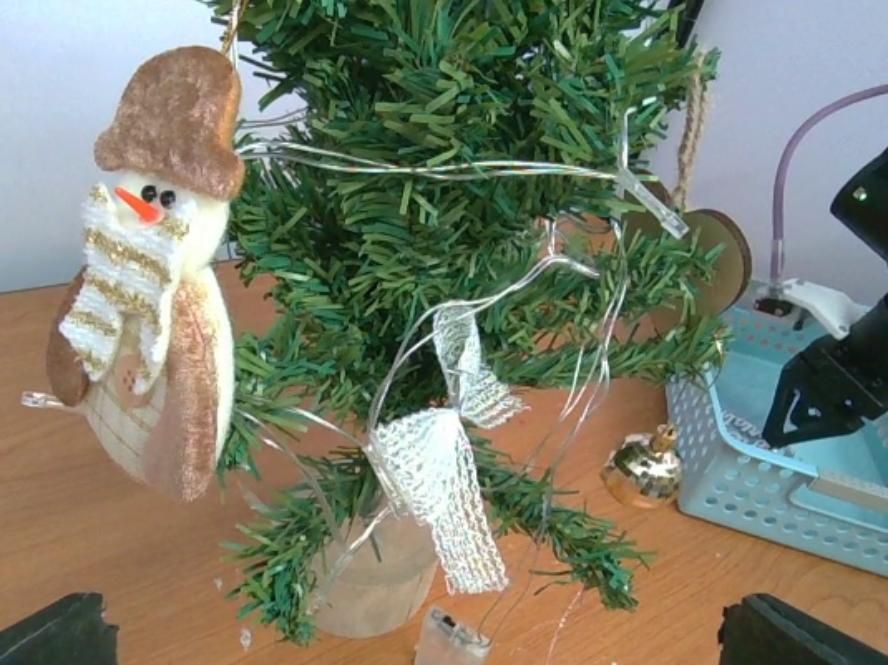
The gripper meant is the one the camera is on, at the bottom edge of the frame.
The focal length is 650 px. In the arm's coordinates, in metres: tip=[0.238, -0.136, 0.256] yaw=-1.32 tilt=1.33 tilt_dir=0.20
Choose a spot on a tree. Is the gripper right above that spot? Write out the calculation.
Tree: at (405, 82)
Spot straight below the gripper: below the picture
Gap right in the picture ≈ -0.012 m
Gap up in the picture ≈ 0.110 m
Picture right, in the arm's axes = (cos(yaw), sin(yaw)) = (cos(-1.32), sin(-1.32)) = (0.248, -0.969)
Picture up, in the arm's axes = (-sin(yaw), cos(yaw)) = (0.969, 0.248)
Move = gap right · picture right + gap up · picture up = -0.012 · (0.248, -0.969) + 0.110 · (0.969, 0.248) = (0.104, 0.039) m
Target = tip + move = (0.238, -0.136) + (0.104, 0.039) = (0.342, -0.097) m
Length of the move = √(0.104² + 0.039²) = 0.111 m
Lined up (within 0.02 m)? 0.111 ≥ 0.02, so no
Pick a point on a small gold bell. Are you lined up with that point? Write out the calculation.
Small gold bell: at (641, 473)
Spot straight below the gripper: below the picture
Gap right in the picture ≈ 0.132 m
Gap up in the picture ≈ 0.168 m
Picture right, in the arm's axes = (cos(yaw), sin(yaw)) = (cos(-1.32), sin(-1.32)) = (0.248, -0.969)
Picture up, in the arm's axes = (-sin(yaw), cos(yaw)) = (0.969, 0.248)
Move = gap right · picture right + gap up · picture up = 0.132 · (0.248, -0.969) + 0.168 · (0.969, 0.248) = (0.196, -0.086) m
Target = tip + move = (0.238, -0.136) + (0.196, -0.086) = (0.434, -0.222) m
Length of the move = √(0.196² + (-0.086)²) = 0.214 m
Lined up (within 0.02 m)? 0.214 ≥ 0.02, so no
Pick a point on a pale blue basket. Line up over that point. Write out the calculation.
Pale blue basket: at (855, 498)
Spot straight below the gripper: below the picture
Gap right in the picture ≈ 0.326 m
Gap up in the picture ≈ 0.236 m
Picture right, in the arm's axes = (cos(yaw), sin(yaw)) = (cos(-1.32), sin(-1.32)) = (0.248, -0.969)
Picture up, in the arm's axes = (-sin(yaw), cos(yaw)) = (0.969, 0.248)
Move = gap right · picture right + gap up · picture up = 0.326 · (0.248, -0.969) + 0.236 · (0.969, 0.248) = (0.310, -0.257) m
Target = tip + move = (0.238, -0.136) + (0.310, -0.257) = (0.548, -0.393) m
Length of the move = √(0.310² + (-0.257)²) = 0.403 m
Lined up before moving (within 0.02 m)? 0.403 ≥ 0.02, so no
